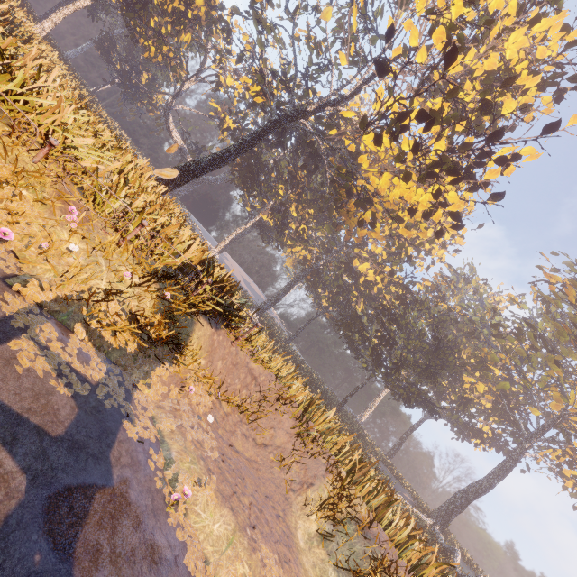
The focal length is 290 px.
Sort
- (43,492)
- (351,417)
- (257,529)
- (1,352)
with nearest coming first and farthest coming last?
(43,492) → (1,352) → (257,529) → (351,417)

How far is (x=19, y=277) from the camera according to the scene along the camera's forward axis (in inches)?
171

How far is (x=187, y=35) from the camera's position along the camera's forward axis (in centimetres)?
3372

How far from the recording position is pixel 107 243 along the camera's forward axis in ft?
18.9

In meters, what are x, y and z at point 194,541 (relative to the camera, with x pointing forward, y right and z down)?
(3.94, -1.29, 3.46)

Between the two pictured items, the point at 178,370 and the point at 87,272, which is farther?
the point at 178,370

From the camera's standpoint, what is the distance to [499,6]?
458 inches

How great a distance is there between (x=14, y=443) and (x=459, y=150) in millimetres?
21898

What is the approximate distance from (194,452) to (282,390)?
16.2ft

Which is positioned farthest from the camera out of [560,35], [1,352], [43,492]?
[560,35]

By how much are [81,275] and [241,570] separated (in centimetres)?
531

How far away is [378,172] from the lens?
1838 cm

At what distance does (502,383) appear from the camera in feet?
96.0

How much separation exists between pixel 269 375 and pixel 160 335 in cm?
444

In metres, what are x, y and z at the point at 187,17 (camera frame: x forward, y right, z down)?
(32.31, -11.26, -30.34)

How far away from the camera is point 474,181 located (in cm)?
1567

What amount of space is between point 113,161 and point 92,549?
44.6ft

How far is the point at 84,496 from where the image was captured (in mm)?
2969

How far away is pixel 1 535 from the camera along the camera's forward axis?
85.2 inches

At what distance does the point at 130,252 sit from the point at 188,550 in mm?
5355

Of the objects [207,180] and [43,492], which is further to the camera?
[207,180]

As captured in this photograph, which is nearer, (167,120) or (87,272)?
(87,272)

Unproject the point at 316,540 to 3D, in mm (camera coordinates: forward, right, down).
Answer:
(6777, 667, 5920)
